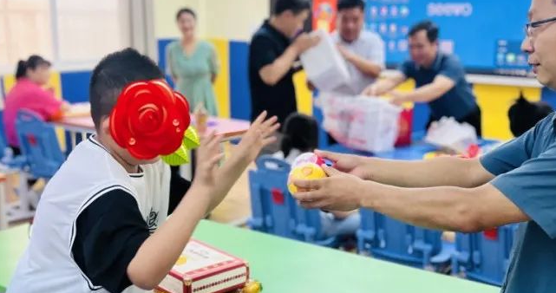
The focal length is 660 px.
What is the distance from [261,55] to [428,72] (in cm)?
104

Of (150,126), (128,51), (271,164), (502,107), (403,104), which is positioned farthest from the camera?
(502,107)

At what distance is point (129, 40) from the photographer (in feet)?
22.9

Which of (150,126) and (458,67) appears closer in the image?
(150,126)

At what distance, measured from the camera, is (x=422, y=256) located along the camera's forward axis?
9.33 ft

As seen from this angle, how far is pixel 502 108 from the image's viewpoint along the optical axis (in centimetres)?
545

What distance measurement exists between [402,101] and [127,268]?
2.72 m

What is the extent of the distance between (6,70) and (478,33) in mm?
4213

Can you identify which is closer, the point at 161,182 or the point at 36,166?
the point at 161,182

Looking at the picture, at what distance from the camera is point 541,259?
1138 millimetres

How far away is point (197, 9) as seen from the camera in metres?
7.61

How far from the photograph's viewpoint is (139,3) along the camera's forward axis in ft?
22.3

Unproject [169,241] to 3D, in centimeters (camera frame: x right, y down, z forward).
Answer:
(-19, 17, 116)

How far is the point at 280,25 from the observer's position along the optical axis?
385 cm

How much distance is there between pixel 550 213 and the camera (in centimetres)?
105

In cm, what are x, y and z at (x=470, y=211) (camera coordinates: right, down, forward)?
(33, 11, 111)

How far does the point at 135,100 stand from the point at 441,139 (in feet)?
9.12

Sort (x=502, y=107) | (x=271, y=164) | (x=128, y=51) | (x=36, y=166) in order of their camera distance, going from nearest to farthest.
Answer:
(x=128, y=51), (x=271, y=164), (x=36, y=166), (x=502, y=107)

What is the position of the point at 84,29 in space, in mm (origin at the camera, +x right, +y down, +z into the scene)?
(-1984, -1196, 6883)

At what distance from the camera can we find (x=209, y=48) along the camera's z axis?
630 centimetres

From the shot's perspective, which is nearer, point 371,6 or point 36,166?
point 36,166

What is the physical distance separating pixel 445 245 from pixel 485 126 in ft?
9.14

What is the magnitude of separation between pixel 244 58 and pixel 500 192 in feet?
20.7
